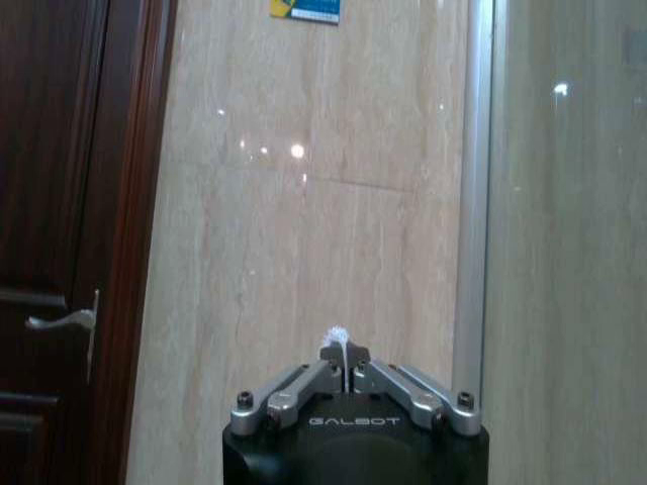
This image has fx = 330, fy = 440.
Q: The spot at (465,401) is how far from the camera?
A: Around 5.0 in.
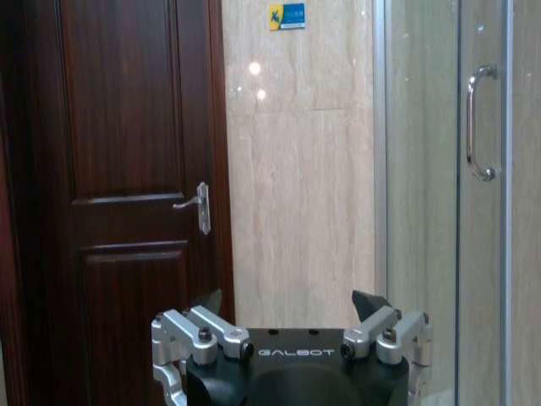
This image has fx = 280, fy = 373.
Q: The door at (119,170) is how far from the camera?
A: Around 40.7 in.
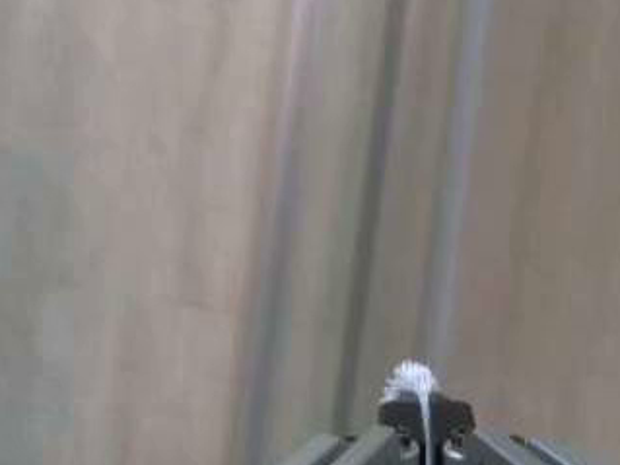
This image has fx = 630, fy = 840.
Q: The spot at (537,100) is how far from the camera?
A: Around 27.7 in.
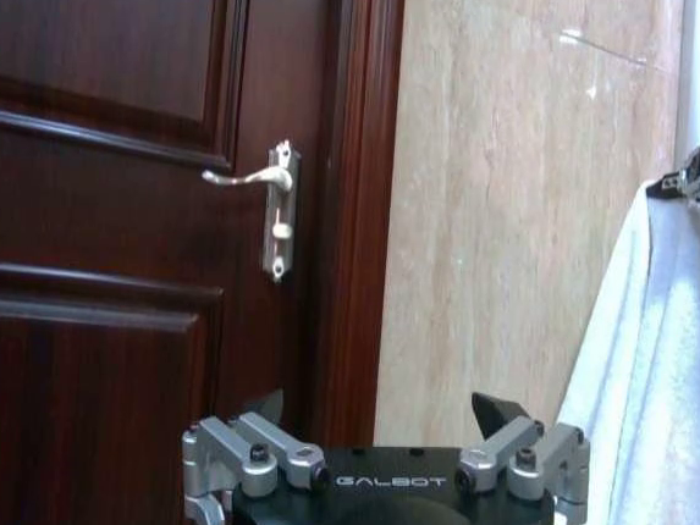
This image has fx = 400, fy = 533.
Q: The spot at (459,131) is how far from the camera?
A: Around 20.9 in.
